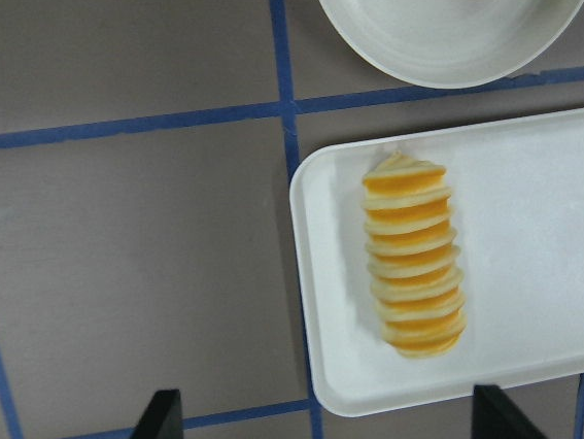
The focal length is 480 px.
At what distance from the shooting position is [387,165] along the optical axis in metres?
0.33

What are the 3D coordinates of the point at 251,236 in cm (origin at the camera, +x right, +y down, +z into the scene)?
(-3.0, 1.3, 35.5)

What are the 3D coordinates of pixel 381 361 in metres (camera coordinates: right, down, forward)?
(0.073, 0.116, 0.392)

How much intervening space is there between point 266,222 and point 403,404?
194mm

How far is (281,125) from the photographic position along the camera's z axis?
337 mm

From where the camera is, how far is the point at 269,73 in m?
0.33

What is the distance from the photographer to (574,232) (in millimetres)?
382

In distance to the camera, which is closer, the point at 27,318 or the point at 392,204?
the point at 392,204

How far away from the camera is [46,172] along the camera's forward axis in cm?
32.8

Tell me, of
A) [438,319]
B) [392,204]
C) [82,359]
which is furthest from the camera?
[82,359]

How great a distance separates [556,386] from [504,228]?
162mm

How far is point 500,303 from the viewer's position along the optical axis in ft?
1.28

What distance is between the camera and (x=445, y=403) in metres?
0.41

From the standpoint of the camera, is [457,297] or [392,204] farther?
[457,297]

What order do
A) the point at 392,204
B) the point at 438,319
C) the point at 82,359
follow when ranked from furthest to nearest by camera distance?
the point at 82,359 → the point at 438,319 → the point at 392,204

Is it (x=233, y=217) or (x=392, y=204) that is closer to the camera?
(x=392, y=204)

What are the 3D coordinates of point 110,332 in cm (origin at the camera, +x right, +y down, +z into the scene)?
(-13.7, 8.6, 36.1)

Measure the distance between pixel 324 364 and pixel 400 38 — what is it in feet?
0.82

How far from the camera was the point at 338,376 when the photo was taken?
39.1 centimetres

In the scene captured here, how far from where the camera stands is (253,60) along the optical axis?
32.5 cm

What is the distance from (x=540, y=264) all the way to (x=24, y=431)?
0.43 metres

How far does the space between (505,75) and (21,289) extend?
0.37 meters

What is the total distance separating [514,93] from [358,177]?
0.421ft
